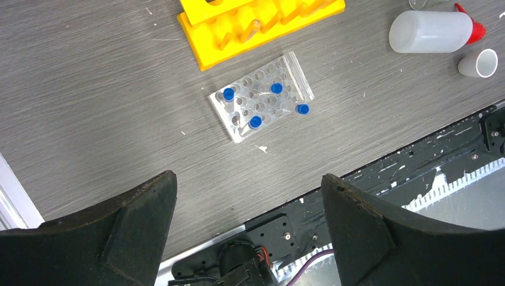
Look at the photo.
(1) From the gripper camera's point of view, where exactly is the squeeze bottle? Please answer with x, y, z in cm using the axes x right, y forward, z up.
Solution: (24.9, 36.4, 16.0)
